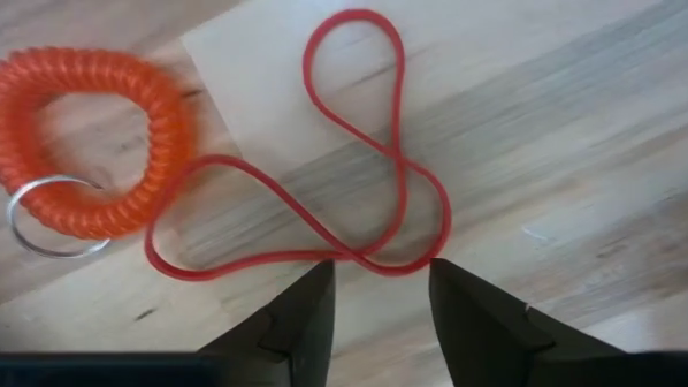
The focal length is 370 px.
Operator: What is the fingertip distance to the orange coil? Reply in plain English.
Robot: About 4.1 inches straight-line.
